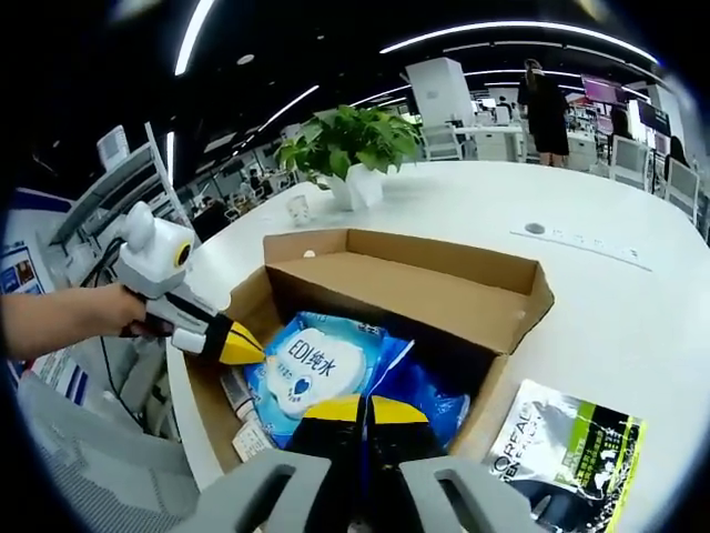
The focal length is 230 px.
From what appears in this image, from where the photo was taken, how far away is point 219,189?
503.5 centimetres

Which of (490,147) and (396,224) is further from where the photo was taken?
(490,147)

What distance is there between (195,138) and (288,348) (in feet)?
19.187

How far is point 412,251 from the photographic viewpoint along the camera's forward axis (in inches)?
12.22

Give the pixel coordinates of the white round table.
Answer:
(622,322)

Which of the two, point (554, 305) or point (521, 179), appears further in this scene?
point (521, 179)

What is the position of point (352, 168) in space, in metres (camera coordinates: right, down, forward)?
(-0.031, -0.299, 0.545)

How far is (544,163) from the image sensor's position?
1.725 metres

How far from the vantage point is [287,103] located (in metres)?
4.216

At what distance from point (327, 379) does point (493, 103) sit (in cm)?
637.3

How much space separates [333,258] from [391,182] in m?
0.589

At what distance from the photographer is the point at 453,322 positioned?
0.142 m

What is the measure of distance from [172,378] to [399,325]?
0.437 meters

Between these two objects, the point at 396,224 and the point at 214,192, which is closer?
the point at 396,224

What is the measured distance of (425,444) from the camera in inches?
2.40

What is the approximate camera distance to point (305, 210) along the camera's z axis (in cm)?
67.6

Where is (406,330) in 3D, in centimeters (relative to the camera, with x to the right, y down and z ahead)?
(2.8, 3.0, 15.4)

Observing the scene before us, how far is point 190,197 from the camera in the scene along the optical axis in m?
4.531
